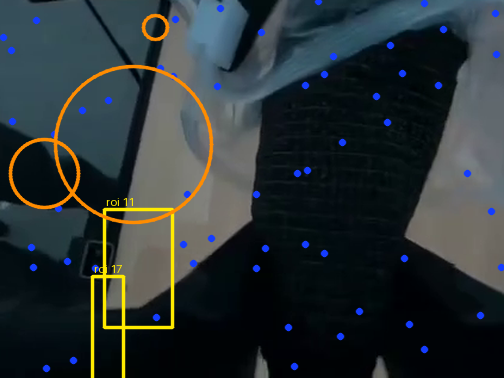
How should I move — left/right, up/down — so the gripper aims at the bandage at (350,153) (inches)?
right by 0.2 inches and up by 1.2 inches
